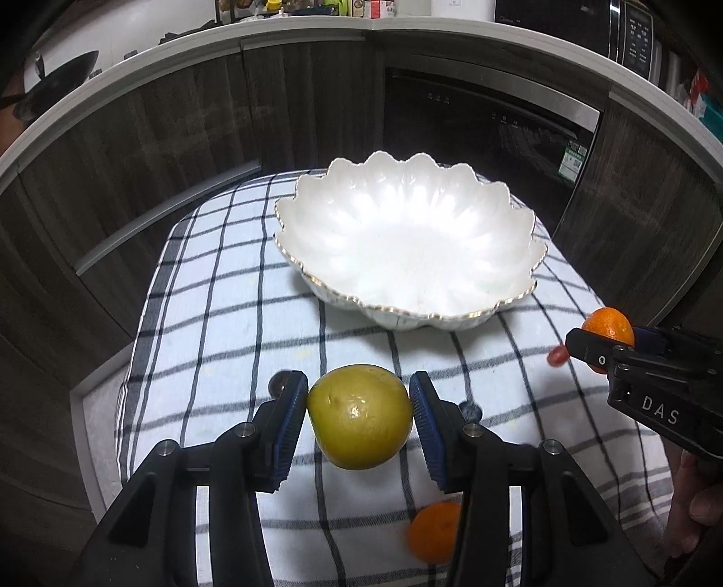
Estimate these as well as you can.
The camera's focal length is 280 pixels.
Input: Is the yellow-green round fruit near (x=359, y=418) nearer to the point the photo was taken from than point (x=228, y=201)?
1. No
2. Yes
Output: 2
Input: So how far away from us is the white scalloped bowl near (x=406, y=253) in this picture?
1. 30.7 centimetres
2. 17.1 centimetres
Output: 1
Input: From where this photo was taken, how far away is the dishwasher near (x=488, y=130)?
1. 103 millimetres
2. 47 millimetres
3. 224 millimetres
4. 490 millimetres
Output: 4
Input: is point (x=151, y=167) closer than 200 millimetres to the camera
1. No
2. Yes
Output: 1
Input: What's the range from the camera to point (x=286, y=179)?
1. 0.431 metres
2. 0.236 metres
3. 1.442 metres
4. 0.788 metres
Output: 1
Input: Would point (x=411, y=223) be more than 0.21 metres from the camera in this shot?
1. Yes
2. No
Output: 1
